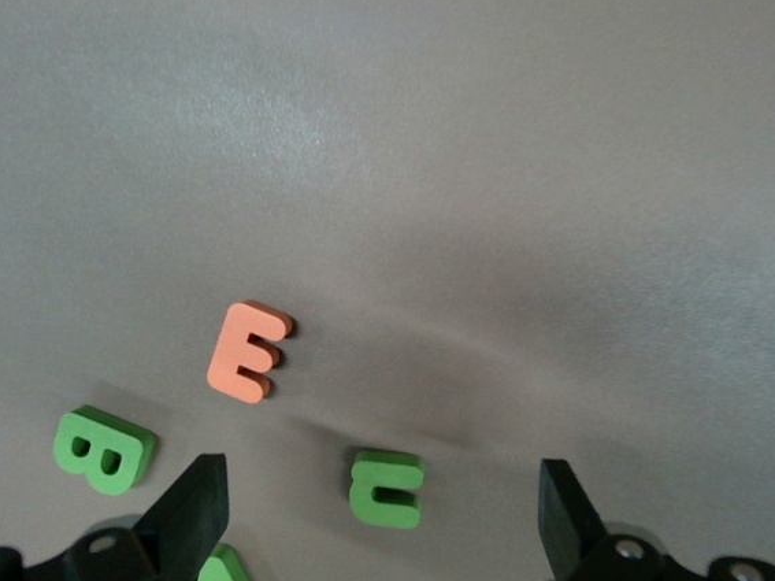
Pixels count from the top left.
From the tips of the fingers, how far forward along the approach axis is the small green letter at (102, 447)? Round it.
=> 1 in
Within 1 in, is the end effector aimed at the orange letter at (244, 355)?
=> nope
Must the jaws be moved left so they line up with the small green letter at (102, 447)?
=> yep
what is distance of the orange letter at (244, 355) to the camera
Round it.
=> 7 in
